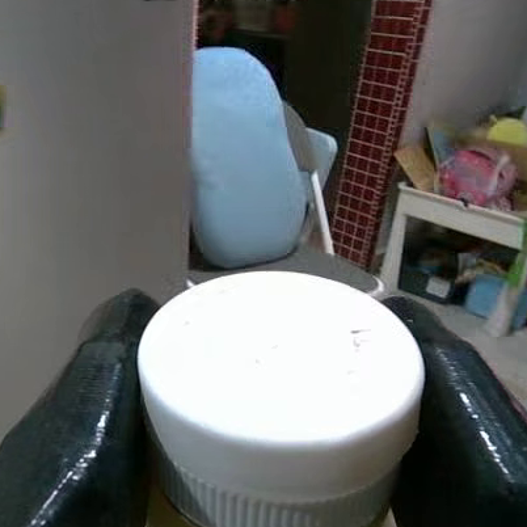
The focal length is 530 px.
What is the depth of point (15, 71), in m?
0.47
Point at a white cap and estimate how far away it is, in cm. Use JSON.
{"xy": [281, 379], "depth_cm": 6.2}
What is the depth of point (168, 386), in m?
0.06
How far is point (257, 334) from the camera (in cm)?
6.9
